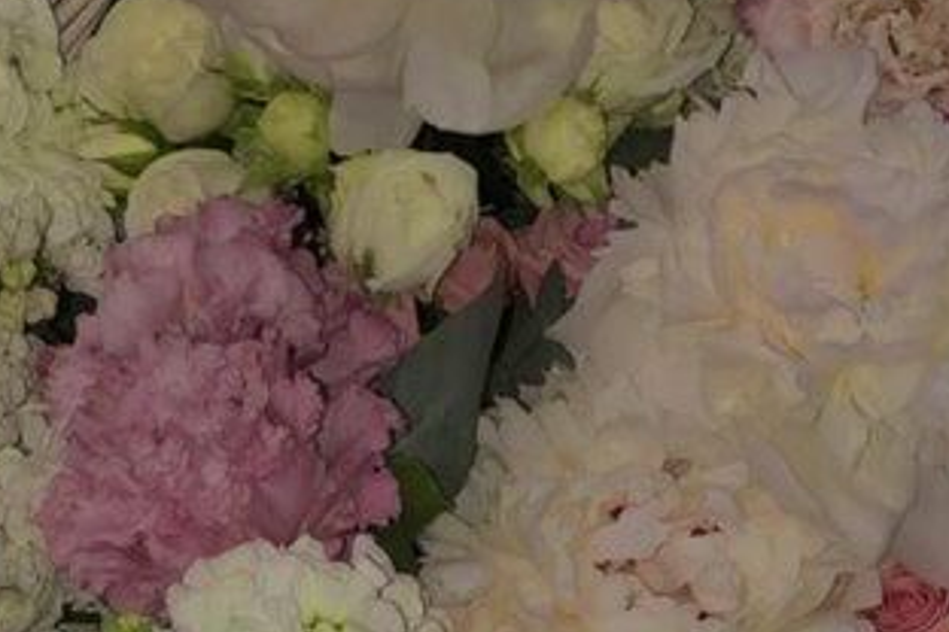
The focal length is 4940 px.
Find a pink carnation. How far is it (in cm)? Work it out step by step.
Location: (217, 405)
Edges: (86, 590), (314, 256)
Apparent span = √((314 − 86)² + (590 − 256)²) = 404 px
Actual span ≈ 9.2 cm
Distance = focal length × actual span ÷ apparent span = 4940 × 9.2 ÷ 404 = 112.5 cm
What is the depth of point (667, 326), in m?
1.124
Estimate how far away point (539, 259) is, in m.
1.186
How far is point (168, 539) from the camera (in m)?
1.102
